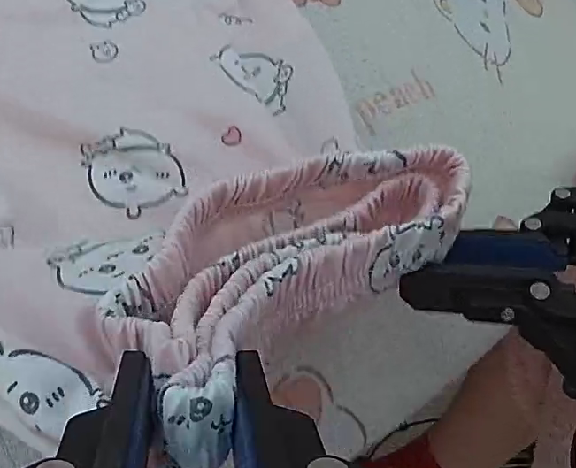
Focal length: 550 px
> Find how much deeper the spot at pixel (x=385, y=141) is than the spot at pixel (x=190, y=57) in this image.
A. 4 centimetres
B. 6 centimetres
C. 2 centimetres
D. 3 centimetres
B
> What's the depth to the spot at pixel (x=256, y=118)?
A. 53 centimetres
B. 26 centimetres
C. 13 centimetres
B
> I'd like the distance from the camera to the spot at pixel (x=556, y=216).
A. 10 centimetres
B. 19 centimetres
B
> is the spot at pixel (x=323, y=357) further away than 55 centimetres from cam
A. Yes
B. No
B
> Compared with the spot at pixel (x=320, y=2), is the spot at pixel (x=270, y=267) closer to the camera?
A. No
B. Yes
B
